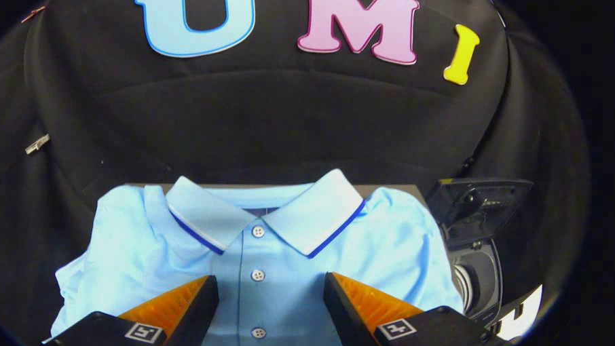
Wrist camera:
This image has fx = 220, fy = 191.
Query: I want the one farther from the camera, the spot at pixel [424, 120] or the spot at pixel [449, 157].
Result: the spot at pixel [449, 157]
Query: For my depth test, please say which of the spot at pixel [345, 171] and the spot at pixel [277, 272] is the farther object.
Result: the spot at pixel [345, 171]
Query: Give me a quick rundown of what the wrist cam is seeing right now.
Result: A light blue collared garment with buttons down the front is laid out in front of the gripper, whose two fingers show orange and black at the bottom. Behind it is black fabric with colourful letters U, M and I along the top. A dark piece of equipment sits off to the right.
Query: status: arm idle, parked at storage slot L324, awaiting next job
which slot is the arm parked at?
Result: The arm is parked at slot L324.
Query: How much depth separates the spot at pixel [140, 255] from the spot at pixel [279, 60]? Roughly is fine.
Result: 15 inches
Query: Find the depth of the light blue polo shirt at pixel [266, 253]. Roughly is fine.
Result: 6 inches
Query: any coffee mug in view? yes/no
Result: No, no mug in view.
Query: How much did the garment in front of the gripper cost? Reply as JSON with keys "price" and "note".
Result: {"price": null, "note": "can't tell the price from the photo"}
